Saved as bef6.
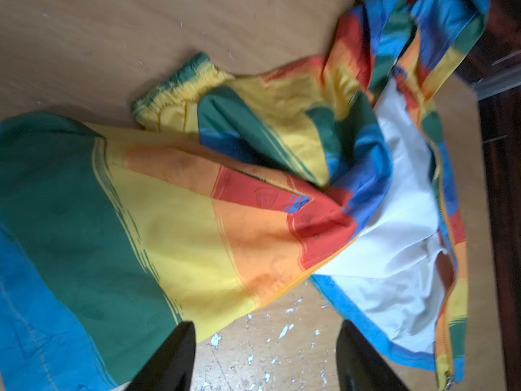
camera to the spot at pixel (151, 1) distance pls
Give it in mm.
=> ~222 millimetres
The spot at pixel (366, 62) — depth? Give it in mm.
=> ~330 millimetres
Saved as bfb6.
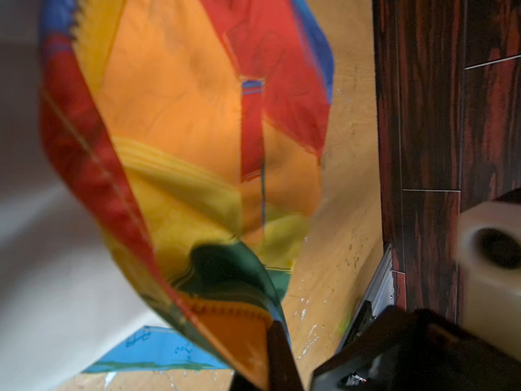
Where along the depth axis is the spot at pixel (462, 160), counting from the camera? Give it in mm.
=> ~493 millimetres
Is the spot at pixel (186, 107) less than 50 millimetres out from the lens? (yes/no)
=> No
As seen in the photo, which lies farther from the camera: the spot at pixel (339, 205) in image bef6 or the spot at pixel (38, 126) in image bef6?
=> The spot at pixel (339, 205) in image bef6
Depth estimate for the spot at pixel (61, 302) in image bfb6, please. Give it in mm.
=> ~108 millimetres
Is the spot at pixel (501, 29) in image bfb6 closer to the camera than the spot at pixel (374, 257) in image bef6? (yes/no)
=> No
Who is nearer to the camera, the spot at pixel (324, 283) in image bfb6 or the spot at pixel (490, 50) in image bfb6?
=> The spot at pixel (324, 283) in image bfb6
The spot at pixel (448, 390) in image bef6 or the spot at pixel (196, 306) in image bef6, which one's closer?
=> The spot at pixel (196, 306) in image bef6
